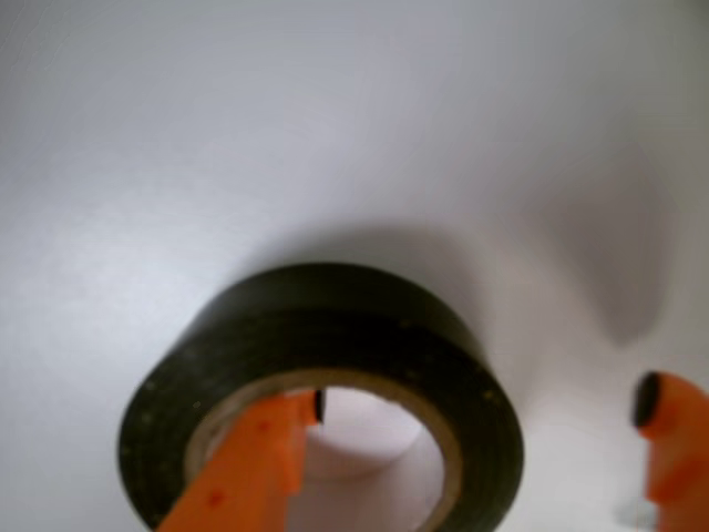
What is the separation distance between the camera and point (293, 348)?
0.05 m

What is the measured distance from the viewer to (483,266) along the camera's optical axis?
0.06 metres

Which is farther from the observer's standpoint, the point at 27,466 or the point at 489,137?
the point at 27,466

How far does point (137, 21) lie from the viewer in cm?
4.5

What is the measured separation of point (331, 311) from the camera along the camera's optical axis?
0.05 m

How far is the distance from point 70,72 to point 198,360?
40mm

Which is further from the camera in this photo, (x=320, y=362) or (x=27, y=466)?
(x=27, y=466)

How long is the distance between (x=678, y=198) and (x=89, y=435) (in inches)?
4.32

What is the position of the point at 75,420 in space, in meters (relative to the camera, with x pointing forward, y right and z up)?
(0.070, -0.055, -0.028)

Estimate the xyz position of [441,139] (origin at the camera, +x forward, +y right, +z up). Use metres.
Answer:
(0.052, 0.010, 0.018)

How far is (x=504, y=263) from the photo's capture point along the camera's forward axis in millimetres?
60

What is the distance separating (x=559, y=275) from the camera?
62 mm

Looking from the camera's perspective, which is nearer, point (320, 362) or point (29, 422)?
point (320, 362)

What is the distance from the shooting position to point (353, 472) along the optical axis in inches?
3.04

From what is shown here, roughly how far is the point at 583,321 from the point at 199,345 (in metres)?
0.06

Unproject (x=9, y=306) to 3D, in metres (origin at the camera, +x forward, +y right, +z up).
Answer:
(0.060, -0.058, -0.005)

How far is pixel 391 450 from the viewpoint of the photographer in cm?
7.5

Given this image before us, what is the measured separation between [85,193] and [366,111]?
0.04 meters

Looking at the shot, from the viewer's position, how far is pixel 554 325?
0.07 meters

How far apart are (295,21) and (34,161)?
40mm

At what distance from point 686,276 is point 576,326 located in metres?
0.02
